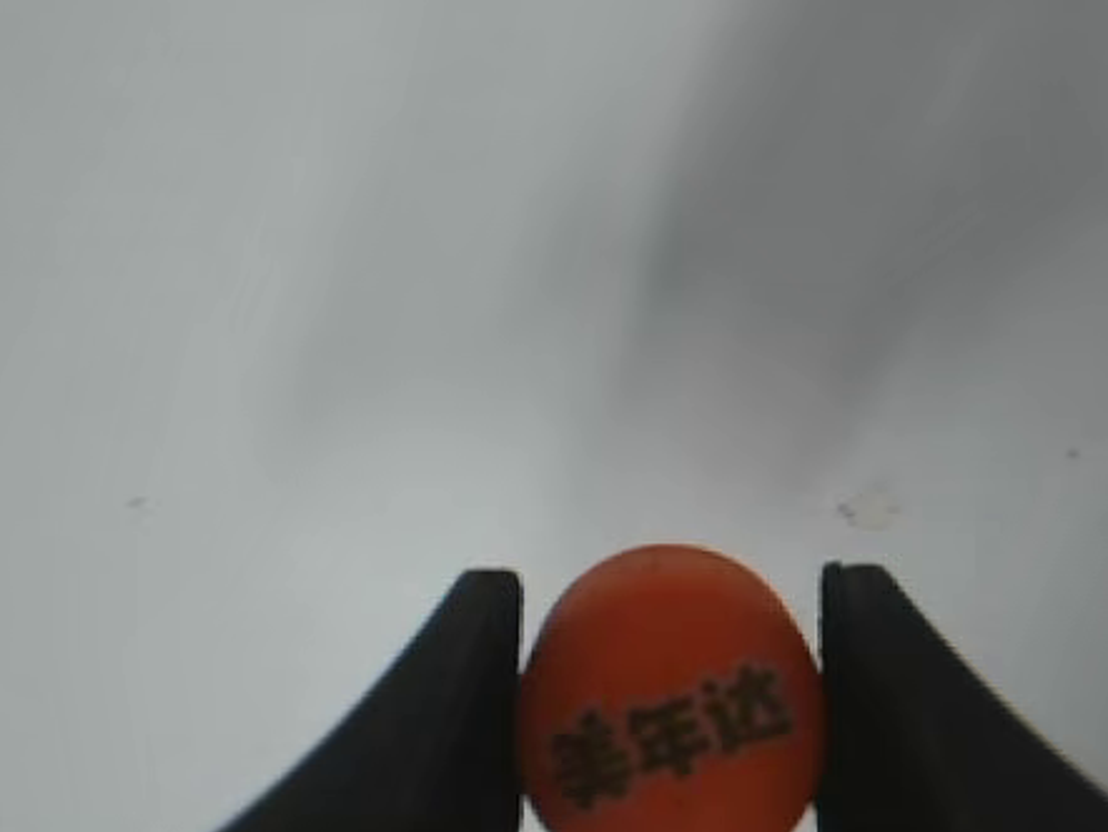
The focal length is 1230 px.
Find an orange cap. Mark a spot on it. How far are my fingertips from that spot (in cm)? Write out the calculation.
Where the fingertips would meet: at (676, 664), depth ≈ 12.1 cm
Orange cap: at (673, 717), depth ≈ 10.4 cm
Forward = object depth − fingertip depth = 10.4 − 12.1 = -1.7 cm
Right of the fingertips ≈ 0.0 cm
Down from the fingertips ≈ 0.1 cm
Total distance = √(forward² + right² + down²) = √((-1.7)² + 0.0² + 0.1²) = 1.7 cm
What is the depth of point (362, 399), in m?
0.158
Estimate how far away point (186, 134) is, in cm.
15.1
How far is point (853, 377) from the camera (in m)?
0.154
